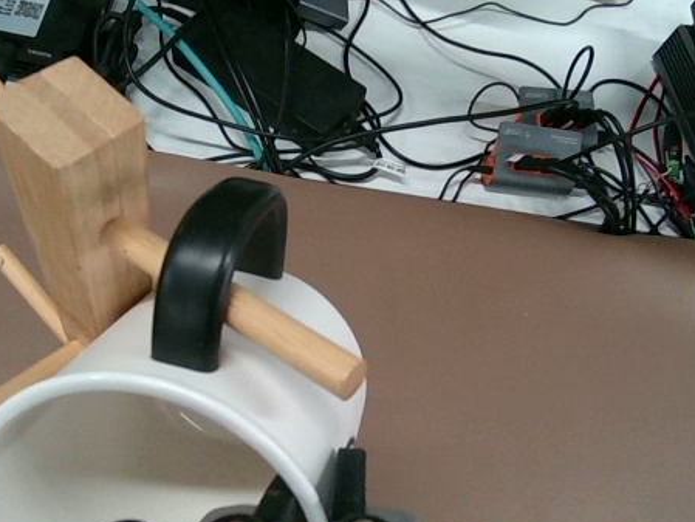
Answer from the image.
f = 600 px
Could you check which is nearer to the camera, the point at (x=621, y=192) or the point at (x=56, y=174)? The point at (x=56, y=174)
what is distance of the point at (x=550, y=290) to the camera 22.5 in
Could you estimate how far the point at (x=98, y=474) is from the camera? 7.4 in
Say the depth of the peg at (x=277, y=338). 5.3 in
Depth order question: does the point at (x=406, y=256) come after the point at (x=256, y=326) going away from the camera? Yep
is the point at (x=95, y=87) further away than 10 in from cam Nope
